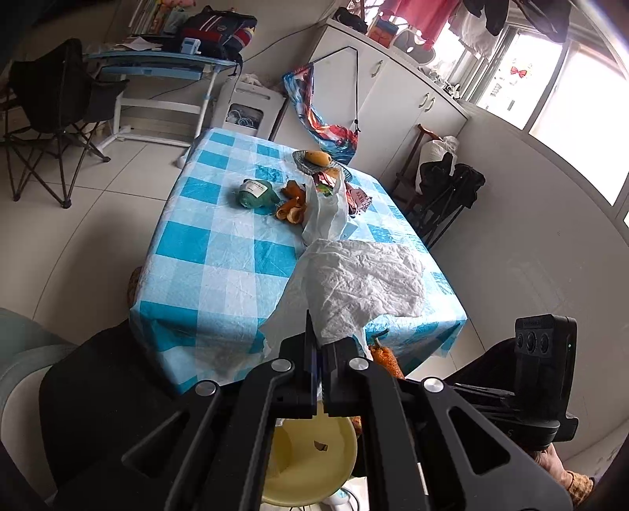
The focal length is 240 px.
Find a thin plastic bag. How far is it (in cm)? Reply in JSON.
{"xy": [326, 215], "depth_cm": 33.0}
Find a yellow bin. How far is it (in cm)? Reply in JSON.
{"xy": [313, 453], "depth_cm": 37.2}
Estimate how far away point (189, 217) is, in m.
0.271
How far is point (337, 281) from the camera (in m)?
0.110
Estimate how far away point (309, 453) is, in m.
0.380
